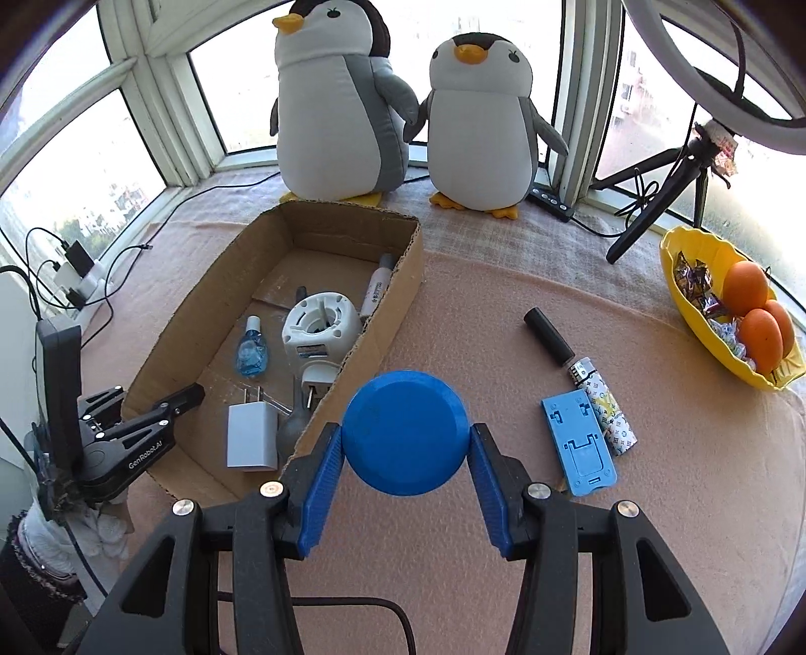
[request] Ignore everything else; how wide is the blue round lid @ (404, 426)?
A) 22 centimeters
B) 5 centimeters
C) 2 centimeters
D) 10 centimeters
[reply] B)
[request] Which one's nearer, the patterned lighter @ (617, 431) or the blue round lid @ (404, 426)?
A) the patterned lighter
B) the blue round lid
[reply] B)
